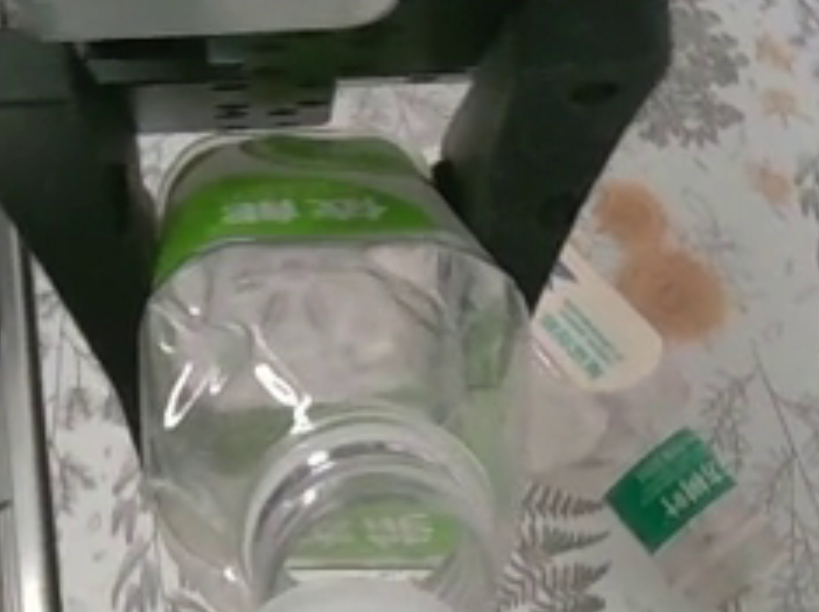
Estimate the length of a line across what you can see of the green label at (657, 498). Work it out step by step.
Real span ≈ 3.8 cm
Opposite edges: (628, 523), (712, 454)
Span in the image = √((712 - 628)² + (523 - 454)²) = 109 px
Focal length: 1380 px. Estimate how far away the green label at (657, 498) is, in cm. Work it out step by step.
Distance from the camera = focal length · real span / span in the image = 1380 · 3.8 / 109 = 48.1 cm
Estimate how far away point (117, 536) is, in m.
0.505
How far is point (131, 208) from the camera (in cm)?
22.0
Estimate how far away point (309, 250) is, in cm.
18.9
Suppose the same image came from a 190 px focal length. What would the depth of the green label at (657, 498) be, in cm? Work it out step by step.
Distance from the camera = focal length · real span / span in the image = 190 · 3.8 / 109 = 6.6 cm
